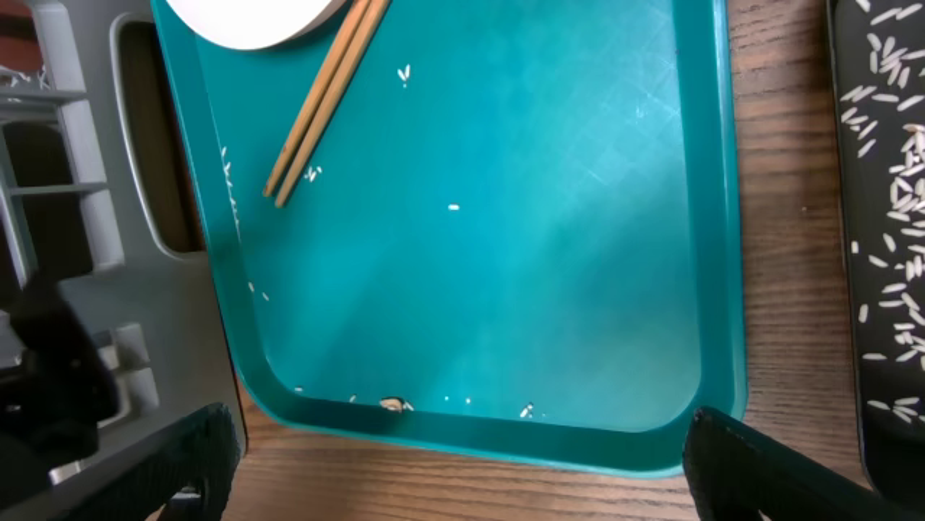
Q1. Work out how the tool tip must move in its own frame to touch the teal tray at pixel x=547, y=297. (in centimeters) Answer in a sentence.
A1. You'd move 4.1cm to the right, 3.8cm down and 12.3cm forward.

